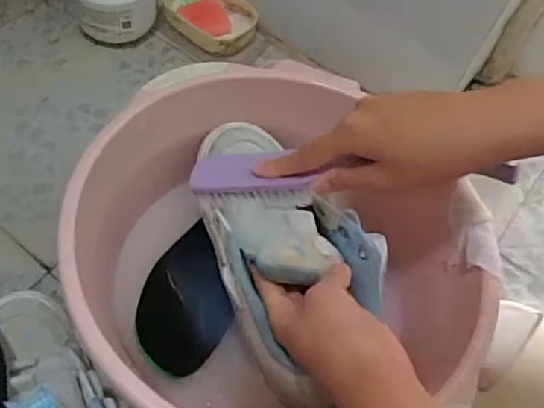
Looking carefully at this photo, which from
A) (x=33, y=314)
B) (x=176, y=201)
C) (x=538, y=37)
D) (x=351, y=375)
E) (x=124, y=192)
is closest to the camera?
(x=351, y=375)

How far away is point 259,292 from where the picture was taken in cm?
39.7

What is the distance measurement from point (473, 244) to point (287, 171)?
0.459 feet

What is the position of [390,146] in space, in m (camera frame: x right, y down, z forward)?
(0.072, -0.035, 0.351)

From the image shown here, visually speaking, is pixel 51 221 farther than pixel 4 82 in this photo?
No

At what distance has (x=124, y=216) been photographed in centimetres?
48.3

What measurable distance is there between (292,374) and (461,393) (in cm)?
10.3

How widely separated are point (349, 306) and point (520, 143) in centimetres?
13.8

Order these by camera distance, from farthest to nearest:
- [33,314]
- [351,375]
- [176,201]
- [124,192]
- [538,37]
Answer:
[538,37] > [176,201] > [124,192] > [33,314] > [351,375]

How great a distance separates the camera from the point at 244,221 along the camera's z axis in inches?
16.90

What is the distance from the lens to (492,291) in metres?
0.40

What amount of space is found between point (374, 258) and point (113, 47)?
423mm

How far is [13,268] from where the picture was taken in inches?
18.96

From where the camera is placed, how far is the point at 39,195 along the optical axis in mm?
525

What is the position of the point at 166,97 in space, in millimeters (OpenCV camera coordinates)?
(-88, -89, 452)

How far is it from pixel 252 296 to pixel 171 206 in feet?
0.58

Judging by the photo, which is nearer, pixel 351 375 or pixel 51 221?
pixel 351 375

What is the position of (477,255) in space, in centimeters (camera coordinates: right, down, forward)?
(14.1, 3.5, 40.8)

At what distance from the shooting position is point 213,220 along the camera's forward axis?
428 millimetres

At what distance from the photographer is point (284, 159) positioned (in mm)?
407

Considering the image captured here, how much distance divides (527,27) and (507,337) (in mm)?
332

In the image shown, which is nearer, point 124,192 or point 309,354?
point 309,354

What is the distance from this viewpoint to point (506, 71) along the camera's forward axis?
685mm
